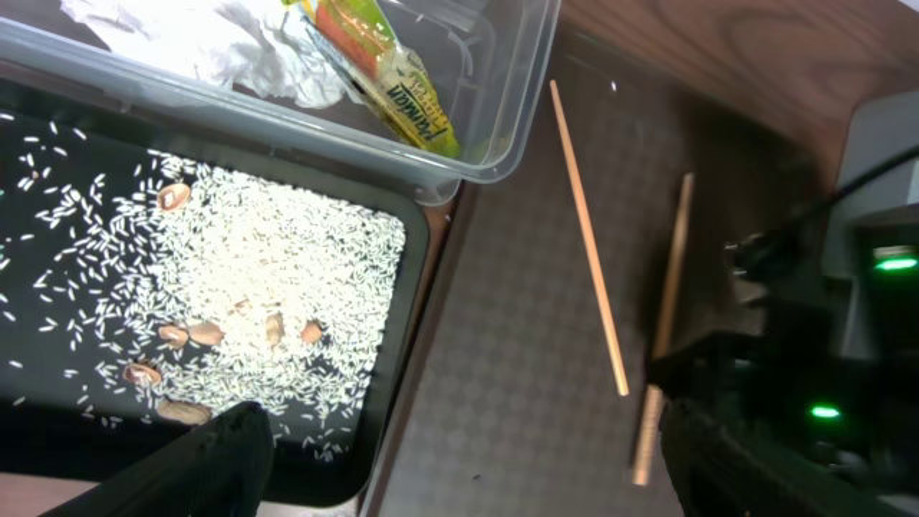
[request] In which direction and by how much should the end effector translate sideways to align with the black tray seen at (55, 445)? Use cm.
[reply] Left: 22.6 centimetres
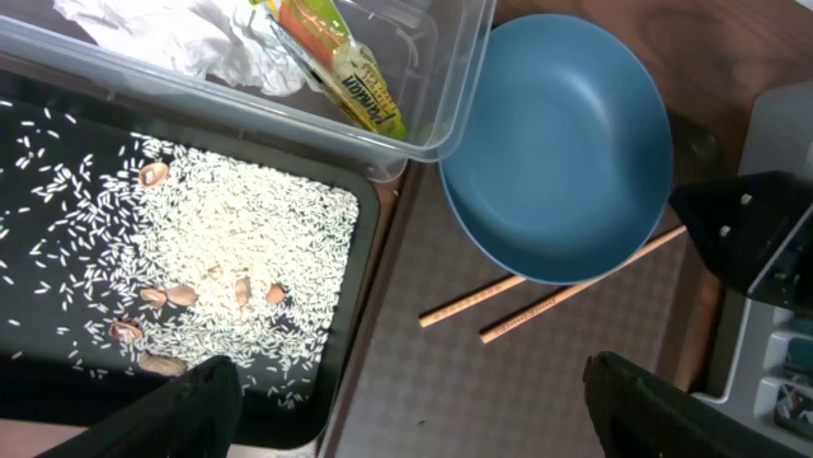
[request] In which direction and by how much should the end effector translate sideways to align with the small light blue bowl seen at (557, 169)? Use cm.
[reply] Right: 12.8 centimetres
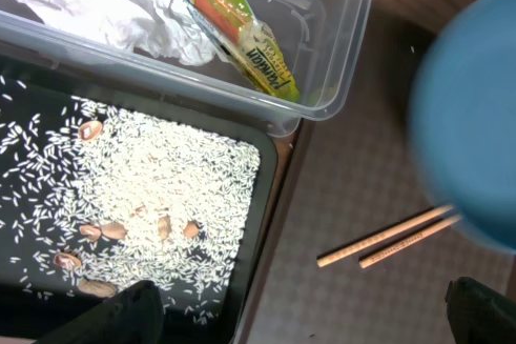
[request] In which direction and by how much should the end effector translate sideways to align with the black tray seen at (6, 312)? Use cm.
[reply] Left: 22.4 centimetres
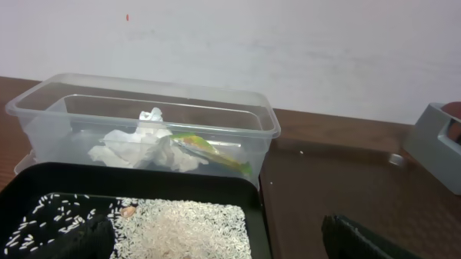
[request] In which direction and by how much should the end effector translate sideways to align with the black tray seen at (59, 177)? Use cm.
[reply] Left: 18.8 centimetres
